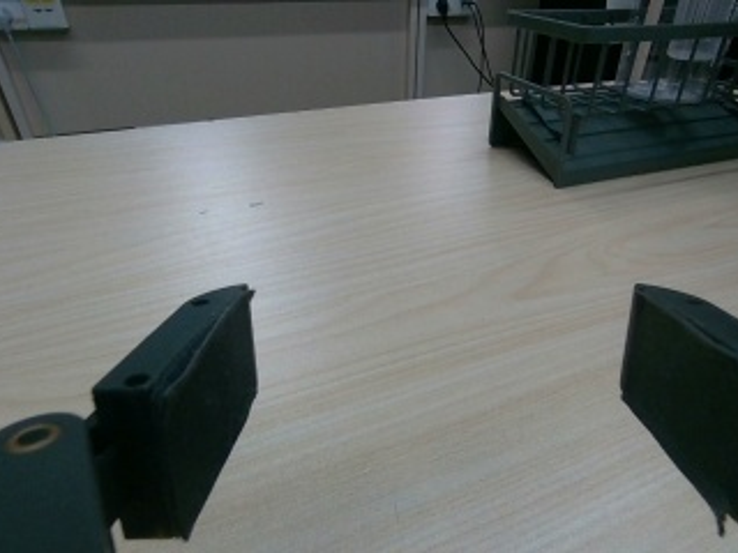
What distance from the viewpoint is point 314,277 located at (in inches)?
10.23

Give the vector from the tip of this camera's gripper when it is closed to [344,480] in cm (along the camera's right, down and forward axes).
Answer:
(-2.4, 5.8, 4.9)

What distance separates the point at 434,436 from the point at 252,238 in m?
0.169

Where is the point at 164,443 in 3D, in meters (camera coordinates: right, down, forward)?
(-0.026, 0.022, 0.067)

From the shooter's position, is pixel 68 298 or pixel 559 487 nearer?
pixel 559 487

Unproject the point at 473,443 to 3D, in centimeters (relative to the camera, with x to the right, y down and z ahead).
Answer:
(3.7, 5.8, 17.2)

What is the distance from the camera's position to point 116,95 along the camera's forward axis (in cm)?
151.2

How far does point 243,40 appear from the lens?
5.061 ft

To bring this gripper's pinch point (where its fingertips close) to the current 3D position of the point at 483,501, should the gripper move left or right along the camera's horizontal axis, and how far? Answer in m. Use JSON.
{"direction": "right", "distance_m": 0.019}

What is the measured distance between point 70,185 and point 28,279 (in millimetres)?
125

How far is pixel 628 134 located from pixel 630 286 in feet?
0.614

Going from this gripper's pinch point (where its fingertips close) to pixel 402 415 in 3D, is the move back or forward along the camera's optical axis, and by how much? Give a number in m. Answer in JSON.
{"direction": "forward", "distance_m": 0.070}

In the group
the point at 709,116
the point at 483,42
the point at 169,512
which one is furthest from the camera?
the point at 483,42

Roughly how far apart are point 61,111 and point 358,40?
0.919m

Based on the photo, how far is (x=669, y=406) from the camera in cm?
8.2

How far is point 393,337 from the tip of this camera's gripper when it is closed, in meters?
0.109

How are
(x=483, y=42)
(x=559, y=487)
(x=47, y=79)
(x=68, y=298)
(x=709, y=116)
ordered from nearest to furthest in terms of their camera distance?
(x=559, y=487)
(x=68, y=298)
(x=709, y=116)
(x=47, y=79)
(x=483, y=42)

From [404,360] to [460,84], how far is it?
1818mm

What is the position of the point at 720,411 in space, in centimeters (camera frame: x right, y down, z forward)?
(5.2, 2.0, 7.0)

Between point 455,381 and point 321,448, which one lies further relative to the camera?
point 455,381

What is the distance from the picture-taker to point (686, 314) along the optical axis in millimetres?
80

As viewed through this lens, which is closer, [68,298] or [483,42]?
[68,298]

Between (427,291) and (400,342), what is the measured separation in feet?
0.134

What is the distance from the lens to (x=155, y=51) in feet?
4.876

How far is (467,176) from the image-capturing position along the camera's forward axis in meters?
0.371

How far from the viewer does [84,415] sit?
186 millimetres

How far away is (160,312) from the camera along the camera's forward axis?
0.238m
